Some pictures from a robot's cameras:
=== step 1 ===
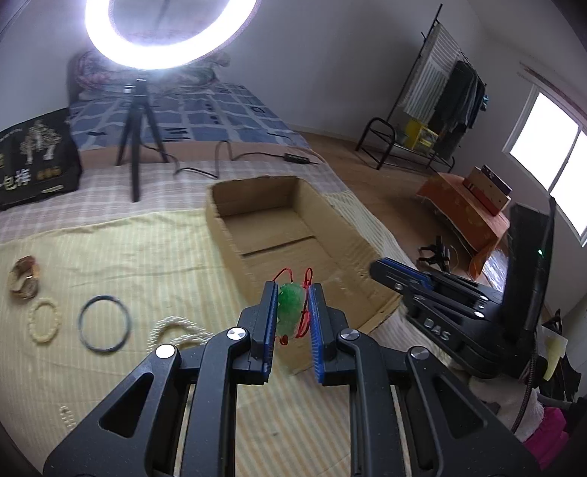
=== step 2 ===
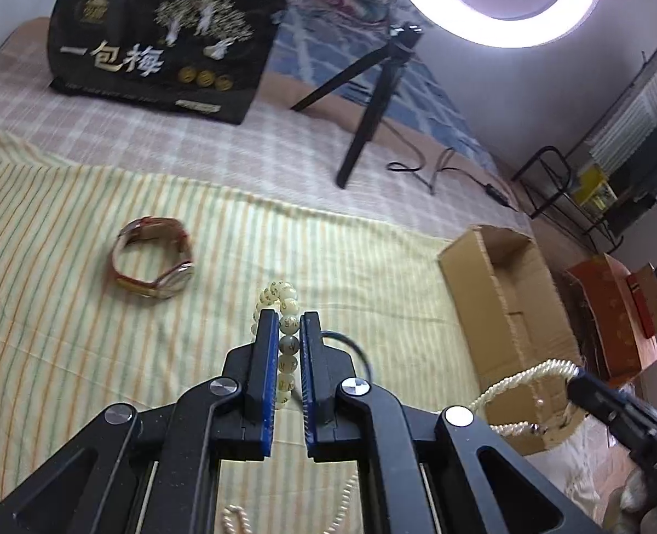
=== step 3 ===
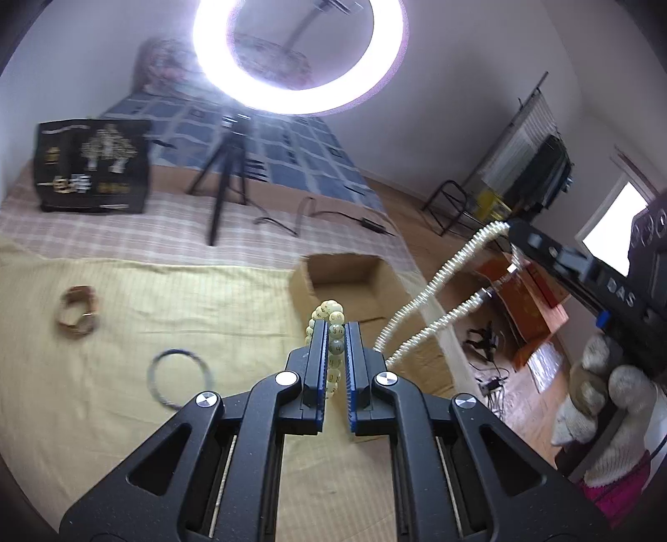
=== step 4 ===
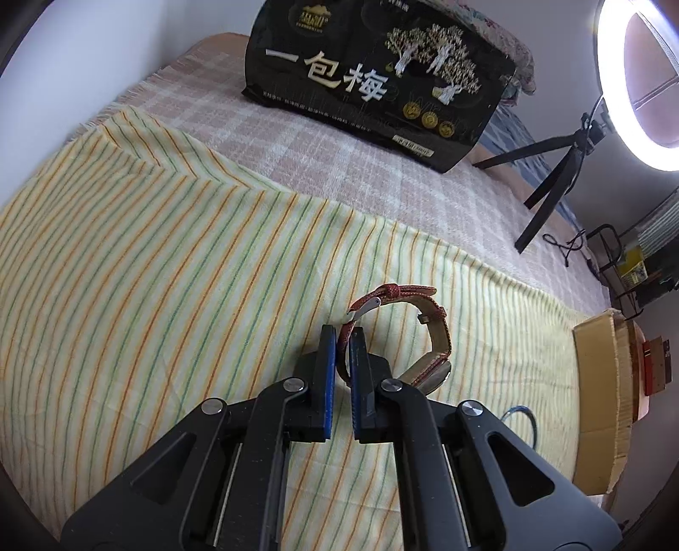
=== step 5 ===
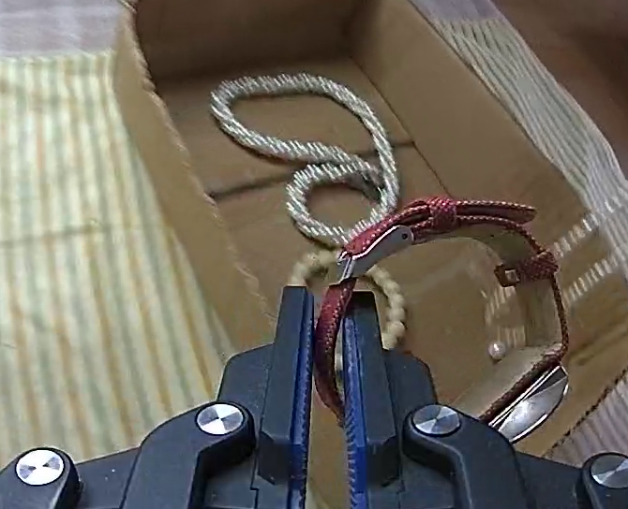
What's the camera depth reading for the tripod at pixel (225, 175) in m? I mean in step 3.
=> 0.35 m from the camera.
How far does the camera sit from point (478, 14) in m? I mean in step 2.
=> Close to 0.25 m.
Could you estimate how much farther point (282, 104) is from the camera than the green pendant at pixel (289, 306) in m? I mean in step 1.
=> That's about 1.47 m.
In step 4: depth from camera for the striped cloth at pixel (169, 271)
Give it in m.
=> It's about 0.11 m away.
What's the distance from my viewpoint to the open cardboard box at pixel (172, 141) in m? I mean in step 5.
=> Somewhere near 0.21 m.
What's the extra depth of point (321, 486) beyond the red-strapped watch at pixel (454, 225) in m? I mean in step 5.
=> Roughly 0.09 m.
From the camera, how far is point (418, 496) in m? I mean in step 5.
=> 0.07 m or so.
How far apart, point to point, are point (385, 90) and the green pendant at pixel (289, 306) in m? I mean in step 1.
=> Around 2.37 m.
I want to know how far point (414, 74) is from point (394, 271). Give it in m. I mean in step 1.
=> They're about 1.98 m apart.
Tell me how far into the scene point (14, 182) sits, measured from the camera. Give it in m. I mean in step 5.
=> Its depth is about 0.24 m.
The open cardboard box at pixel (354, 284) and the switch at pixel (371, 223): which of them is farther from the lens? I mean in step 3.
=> the switch
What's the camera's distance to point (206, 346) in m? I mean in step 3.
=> Its depth is about 0.26 m.
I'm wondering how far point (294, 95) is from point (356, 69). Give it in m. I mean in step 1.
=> Close to 0.62 m.
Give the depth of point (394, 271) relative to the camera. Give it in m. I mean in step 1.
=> 0.18 m from the camera.
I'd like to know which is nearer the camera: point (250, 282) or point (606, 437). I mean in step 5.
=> Point (250, 282) is in front.
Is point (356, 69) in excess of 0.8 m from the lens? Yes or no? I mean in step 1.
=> Yes
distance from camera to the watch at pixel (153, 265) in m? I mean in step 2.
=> Somewhere near 0.21 m.
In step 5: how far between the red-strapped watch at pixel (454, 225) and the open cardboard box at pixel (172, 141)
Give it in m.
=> I get 0.12 m.
